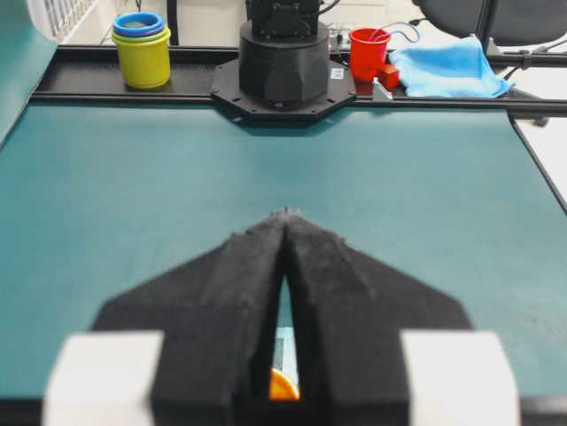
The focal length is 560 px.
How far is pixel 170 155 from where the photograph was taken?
24.31 inches

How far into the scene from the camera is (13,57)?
69.9cm

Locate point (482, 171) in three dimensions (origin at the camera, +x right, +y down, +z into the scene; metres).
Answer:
(0.223, -0.040, 0.601)

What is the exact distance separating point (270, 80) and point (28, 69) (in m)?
0.33

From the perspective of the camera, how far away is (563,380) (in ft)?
1.25

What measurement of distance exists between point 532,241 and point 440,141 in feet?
0.60

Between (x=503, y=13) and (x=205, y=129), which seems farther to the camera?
(x=503, y=13)

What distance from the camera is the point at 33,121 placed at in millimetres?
681

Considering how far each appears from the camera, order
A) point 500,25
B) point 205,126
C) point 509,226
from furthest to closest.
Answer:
point 500,25
point 205,126
point 509,226

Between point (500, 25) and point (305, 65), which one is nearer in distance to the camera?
point (305, 65)

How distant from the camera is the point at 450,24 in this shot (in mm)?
1528

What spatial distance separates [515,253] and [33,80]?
61.3 centimetres

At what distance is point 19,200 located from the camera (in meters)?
0.55

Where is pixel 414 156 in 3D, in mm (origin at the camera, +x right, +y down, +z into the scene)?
(156, -58, 625)

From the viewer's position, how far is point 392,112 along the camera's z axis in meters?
0.71

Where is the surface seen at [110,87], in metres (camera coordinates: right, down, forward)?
(-0.220, -0.164, 0.759)

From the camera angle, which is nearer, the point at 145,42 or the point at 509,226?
the point at 509,226

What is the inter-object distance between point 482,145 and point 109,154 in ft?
1.38

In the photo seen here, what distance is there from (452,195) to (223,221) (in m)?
0.23

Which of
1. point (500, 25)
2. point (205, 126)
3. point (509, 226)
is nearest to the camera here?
point (509, 226)

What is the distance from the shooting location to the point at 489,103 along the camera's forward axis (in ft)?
2.35

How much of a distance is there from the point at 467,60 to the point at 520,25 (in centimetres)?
85.4

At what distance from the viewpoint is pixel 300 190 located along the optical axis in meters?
0.57
